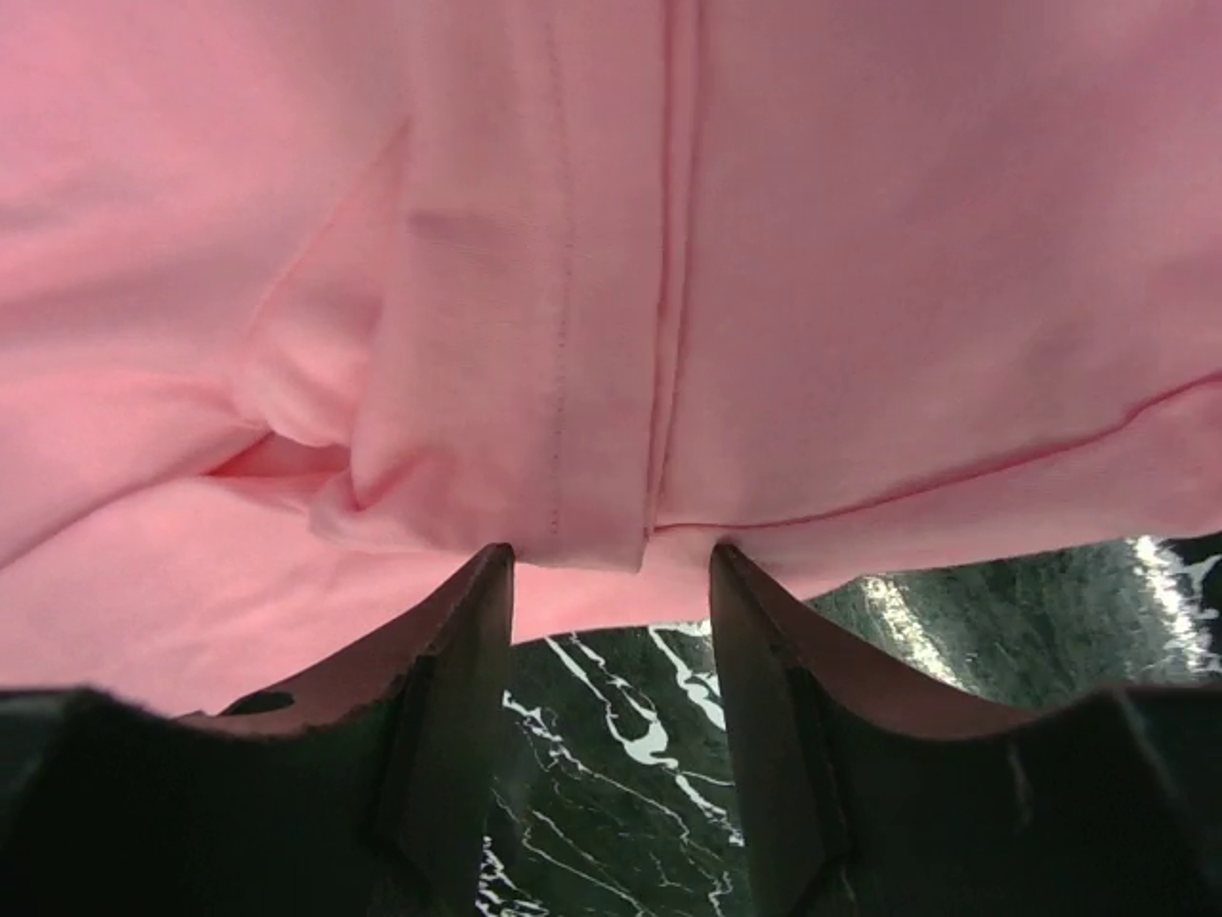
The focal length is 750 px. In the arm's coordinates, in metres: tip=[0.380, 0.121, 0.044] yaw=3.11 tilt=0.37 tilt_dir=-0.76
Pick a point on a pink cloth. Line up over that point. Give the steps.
Pink cloth: pixel (384, 287)
Spot straight below the gripper: (627, 524)
Offset right in the image ≈ -0.054 m
Offset up in the image ≈ 0.042 m
Image right, in the arm's axes = (cos(yaw), sin(yaw)) = (cos(3.11), sin(3.11)) = (-1.000, 0.032)
Image up, in the arm's axes = (-sin(yaw), cos(yaw)) = (-0.032, -1.000)
Move = offset right * image right + offset up * image up = -0.054 * (-1.000, 0.032) + 0.042 * (-0.032, -1.000) = (0.053, -0.044) m
New position = tip + move = (0.380, 0.121) + (0.053, -0.044) = (0.433, 0.077) m
Distance to move = sqrt(0.053^2 + (-0.044)^2) = 0.069 m
Lined up before the move (within 0.02 m)? 0.069 >= 0.02, so no
